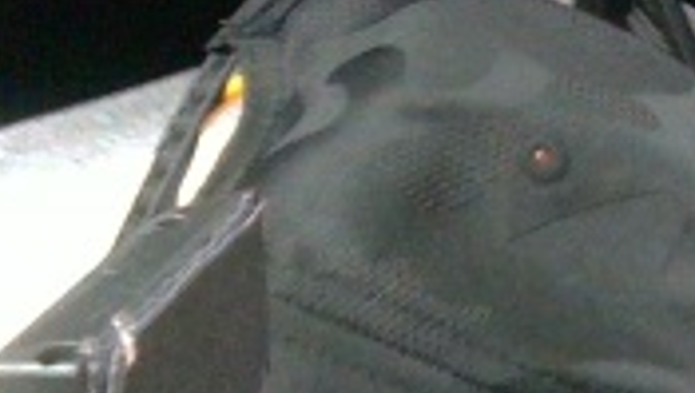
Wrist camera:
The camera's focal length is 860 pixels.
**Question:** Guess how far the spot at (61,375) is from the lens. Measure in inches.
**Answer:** 2.6 in.

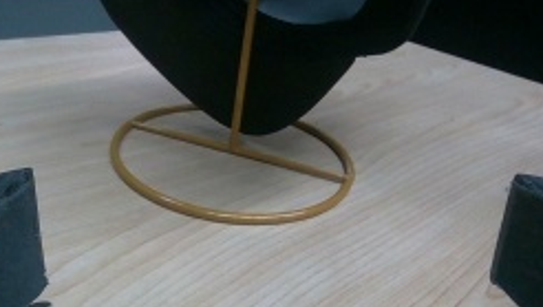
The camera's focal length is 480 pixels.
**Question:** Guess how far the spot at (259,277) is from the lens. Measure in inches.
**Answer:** 8.4 in.

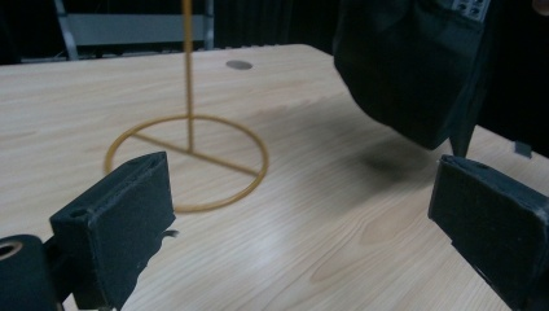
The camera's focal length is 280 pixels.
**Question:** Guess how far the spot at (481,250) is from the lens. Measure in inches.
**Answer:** 2.9 in.

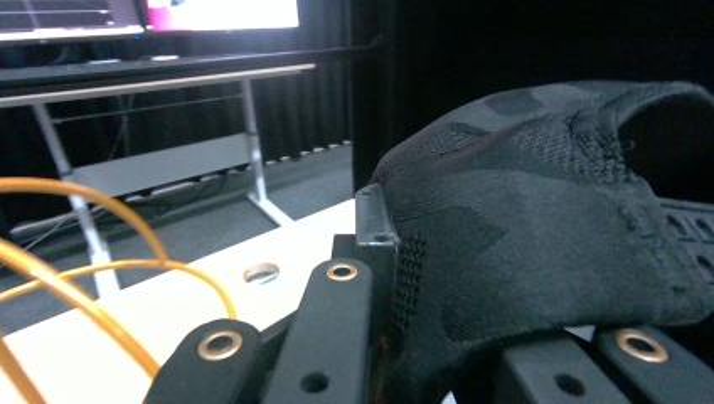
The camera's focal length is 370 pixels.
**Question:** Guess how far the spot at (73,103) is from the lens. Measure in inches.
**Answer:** 58.6 in.

